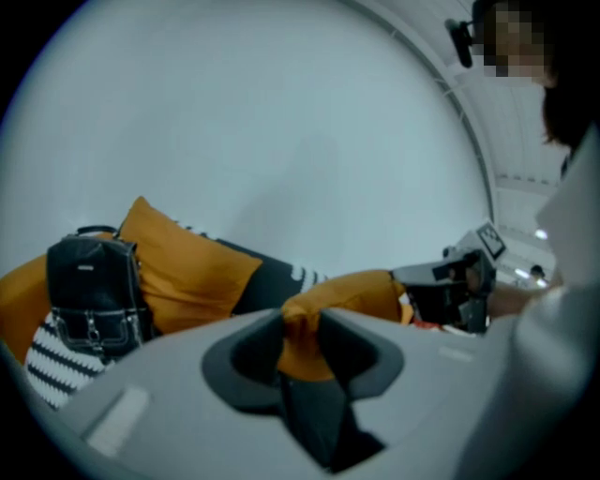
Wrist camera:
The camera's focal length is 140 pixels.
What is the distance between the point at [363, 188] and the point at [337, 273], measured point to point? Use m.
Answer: approximately 0.455 m
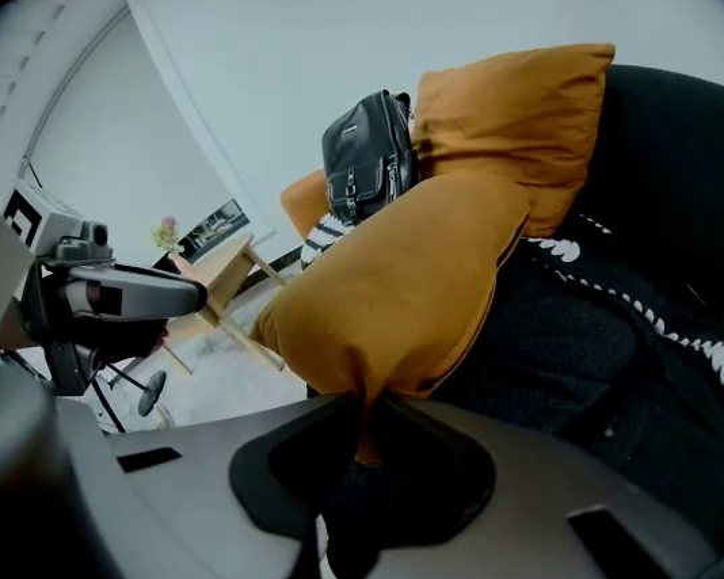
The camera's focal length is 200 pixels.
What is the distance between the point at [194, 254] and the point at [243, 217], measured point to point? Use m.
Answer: approximately 0.617 m
